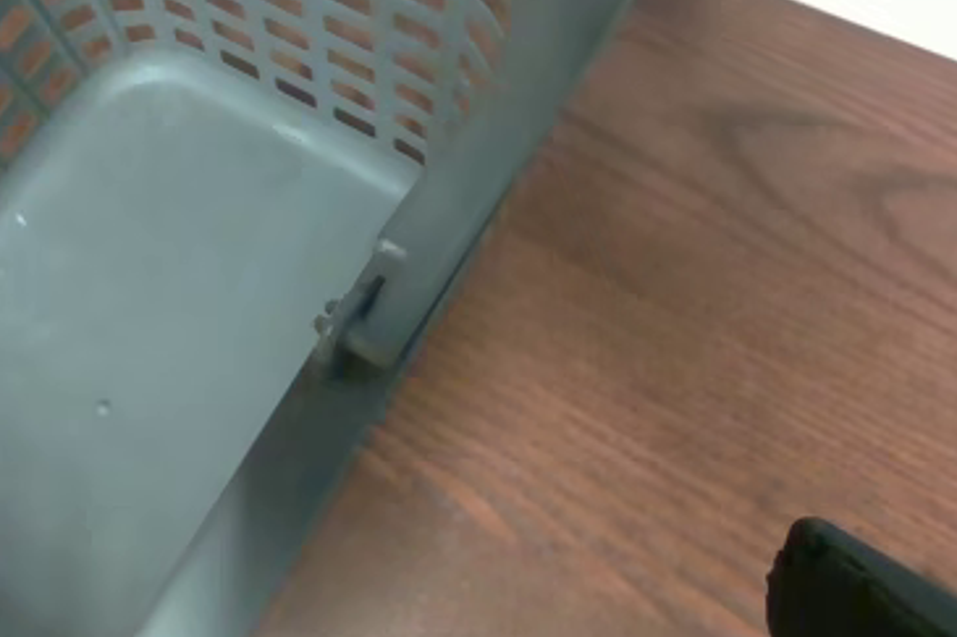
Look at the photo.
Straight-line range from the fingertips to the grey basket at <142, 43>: 41.7 centimeters.
